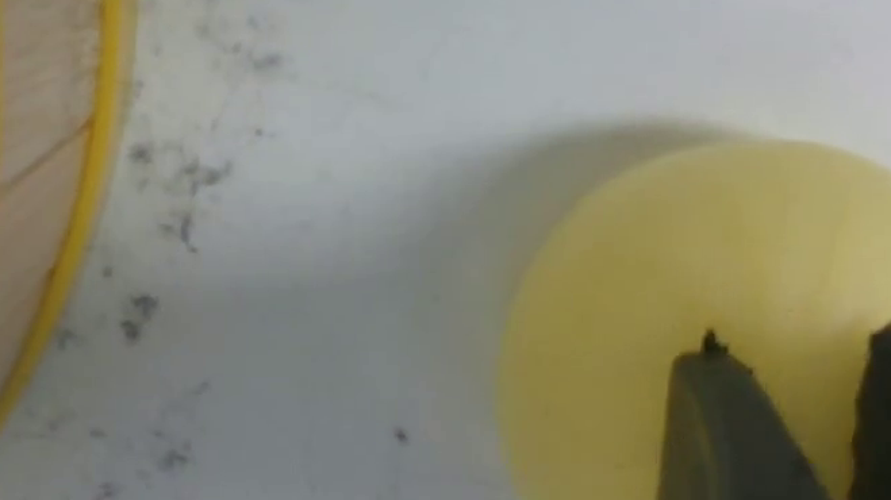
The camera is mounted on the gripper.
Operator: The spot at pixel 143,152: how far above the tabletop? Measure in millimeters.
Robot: 0 mm
